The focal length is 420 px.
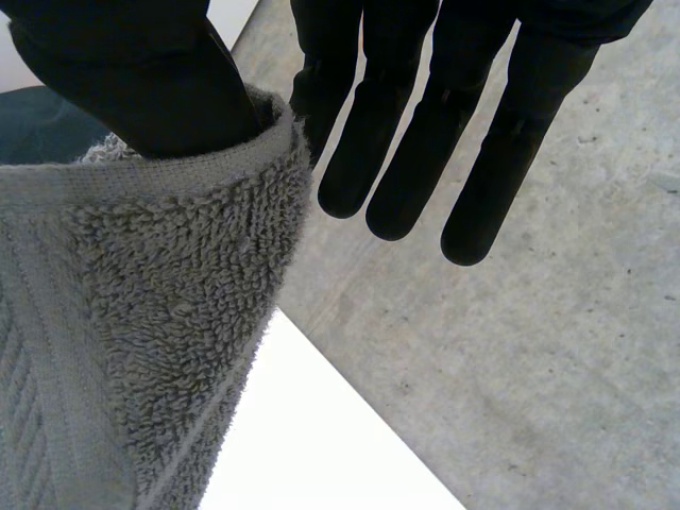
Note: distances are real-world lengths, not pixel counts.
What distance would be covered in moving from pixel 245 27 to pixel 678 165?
2.920 ft

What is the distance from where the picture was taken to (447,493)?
2.222ft

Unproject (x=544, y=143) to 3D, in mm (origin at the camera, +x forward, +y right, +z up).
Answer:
(654, 327, 169)

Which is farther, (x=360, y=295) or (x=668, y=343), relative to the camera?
(x=360, y=295)

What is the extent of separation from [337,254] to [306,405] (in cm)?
29.5

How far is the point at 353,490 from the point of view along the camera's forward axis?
1.803ft

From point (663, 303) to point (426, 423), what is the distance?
15.70 inches

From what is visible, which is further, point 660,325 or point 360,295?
point 360,295

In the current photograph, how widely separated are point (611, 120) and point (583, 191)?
0.110m

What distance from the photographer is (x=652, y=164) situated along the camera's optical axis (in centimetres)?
58.6

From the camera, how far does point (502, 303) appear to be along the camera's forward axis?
67.0 centimetres

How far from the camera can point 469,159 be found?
2.327 feet

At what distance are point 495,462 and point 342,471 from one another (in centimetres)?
26.4

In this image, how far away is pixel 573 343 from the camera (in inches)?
24.39

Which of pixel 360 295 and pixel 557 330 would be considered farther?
pixel 360 295

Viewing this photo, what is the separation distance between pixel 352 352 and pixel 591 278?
419 mm

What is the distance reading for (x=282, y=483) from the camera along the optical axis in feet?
1.619

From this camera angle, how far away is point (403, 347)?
2.445 feet

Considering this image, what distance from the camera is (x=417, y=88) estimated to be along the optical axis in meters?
0.762

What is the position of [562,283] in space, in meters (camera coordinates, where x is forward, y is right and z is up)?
(0.631, 0.343, -0.048)

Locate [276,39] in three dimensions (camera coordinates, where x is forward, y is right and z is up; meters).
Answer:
(0.926, -0.132, 0.471)
